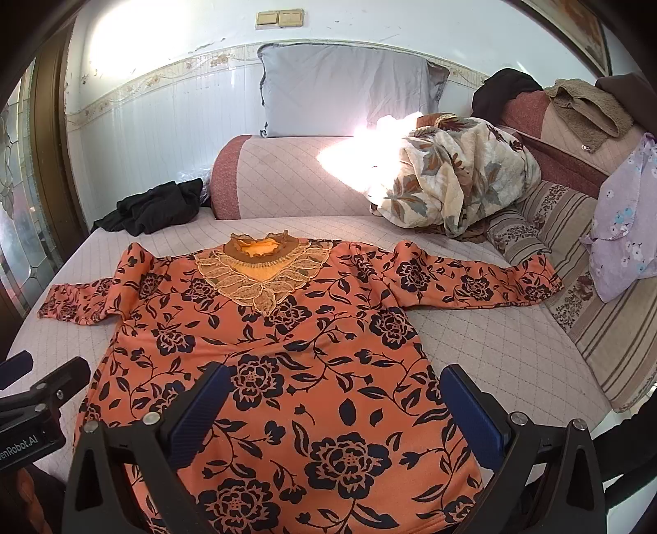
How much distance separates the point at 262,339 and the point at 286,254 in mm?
215

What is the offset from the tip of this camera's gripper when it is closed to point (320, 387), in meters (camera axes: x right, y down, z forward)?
(-0.018, 0.083, 0.145)

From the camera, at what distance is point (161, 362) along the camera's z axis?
274mm

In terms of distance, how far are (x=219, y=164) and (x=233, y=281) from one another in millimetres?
468

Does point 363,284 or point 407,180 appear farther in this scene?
point 407,180

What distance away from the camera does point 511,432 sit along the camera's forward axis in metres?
0.056

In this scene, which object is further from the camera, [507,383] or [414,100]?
[414,100]

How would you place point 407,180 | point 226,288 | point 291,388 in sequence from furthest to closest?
1. point 407,180
2. point 226,288
3. point 291,388

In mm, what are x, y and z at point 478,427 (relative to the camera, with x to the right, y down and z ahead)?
(51, 52, 69)

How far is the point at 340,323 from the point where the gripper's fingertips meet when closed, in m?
0.226

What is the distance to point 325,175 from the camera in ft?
2.265

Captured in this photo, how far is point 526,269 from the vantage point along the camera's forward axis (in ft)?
1.526

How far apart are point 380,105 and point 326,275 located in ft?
2.246

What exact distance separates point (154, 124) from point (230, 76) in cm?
37.9

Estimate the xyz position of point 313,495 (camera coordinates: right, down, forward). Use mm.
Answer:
(-20, 202, 179)

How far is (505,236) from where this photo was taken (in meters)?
0.561

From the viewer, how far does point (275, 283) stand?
1.395ft

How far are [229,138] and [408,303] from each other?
891 millimetres

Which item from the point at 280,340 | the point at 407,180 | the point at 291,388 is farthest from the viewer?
the point at 407,180

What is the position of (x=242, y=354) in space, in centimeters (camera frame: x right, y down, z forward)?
(-11.8, 9.1, 30.3)

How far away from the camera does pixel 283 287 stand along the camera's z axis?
1.370 feet

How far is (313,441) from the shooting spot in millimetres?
223

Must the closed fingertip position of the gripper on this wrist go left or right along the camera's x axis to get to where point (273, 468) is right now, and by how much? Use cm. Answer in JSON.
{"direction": "left", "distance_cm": 6.2}

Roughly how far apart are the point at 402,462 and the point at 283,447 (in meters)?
0.123

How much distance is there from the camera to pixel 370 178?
0.682 metres

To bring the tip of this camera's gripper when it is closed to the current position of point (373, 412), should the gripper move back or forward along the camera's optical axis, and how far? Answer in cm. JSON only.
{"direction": "forward", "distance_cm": 12.1}

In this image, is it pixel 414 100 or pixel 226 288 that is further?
pixel 414 100
